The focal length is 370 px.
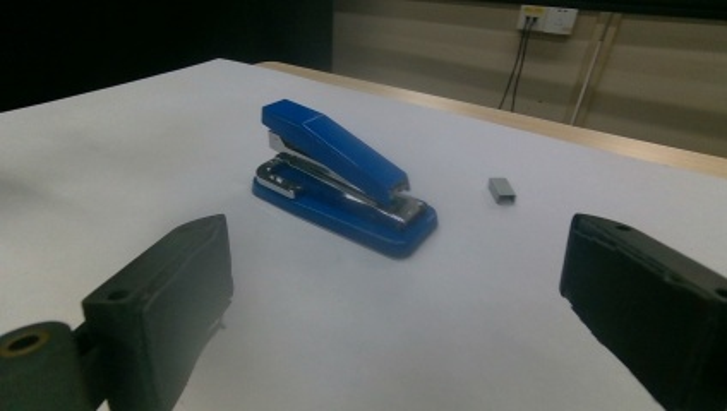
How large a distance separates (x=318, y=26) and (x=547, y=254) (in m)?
1.22

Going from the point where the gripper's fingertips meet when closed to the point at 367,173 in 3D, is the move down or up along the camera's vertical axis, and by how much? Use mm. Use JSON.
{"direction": "up", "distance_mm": 25}

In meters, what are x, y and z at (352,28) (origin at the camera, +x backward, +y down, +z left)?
(-1.577, -0.751, 0.045)

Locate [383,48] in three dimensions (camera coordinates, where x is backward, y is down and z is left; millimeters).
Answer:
(-1551, -652, -85)

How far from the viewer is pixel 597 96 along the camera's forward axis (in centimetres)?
126.4

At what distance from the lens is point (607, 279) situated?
0.252ft

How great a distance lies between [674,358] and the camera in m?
0.06

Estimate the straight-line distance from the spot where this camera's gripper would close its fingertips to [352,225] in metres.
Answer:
0.12

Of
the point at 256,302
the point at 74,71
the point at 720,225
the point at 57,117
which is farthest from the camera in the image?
the point at 74,71

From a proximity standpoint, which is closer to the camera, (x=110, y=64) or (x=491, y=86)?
(x=110, y=64)

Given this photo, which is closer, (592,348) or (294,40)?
(592,348)

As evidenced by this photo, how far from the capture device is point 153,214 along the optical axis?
252 mm

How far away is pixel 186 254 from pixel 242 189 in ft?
0.71

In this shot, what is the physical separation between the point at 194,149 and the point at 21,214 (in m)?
0.13

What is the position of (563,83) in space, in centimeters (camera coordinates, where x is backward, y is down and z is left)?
(-129.3, -42.6, -70.0)

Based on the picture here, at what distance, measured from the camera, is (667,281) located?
65 mm

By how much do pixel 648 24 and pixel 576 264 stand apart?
4.665 feet

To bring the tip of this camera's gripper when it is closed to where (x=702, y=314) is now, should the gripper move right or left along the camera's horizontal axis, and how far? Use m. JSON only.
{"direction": "right", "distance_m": 0.046}

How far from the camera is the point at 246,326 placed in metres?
0.18

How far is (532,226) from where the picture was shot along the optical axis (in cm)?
24.3

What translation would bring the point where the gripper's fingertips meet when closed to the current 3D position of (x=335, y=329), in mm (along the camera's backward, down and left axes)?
(-66, 53, 22)

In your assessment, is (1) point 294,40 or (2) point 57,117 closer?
(2) point 57,117

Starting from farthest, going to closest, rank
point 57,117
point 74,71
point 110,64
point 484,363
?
1. point 110,64
2. point 74,71
3. point 57,117
4. point 484,363

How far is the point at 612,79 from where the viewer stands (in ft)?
4.00

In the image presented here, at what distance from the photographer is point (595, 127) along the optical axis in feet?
4.31

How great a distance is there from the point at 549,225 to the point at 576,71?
1.27 metres

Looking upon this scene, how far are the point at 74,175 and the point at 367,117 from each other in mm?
265
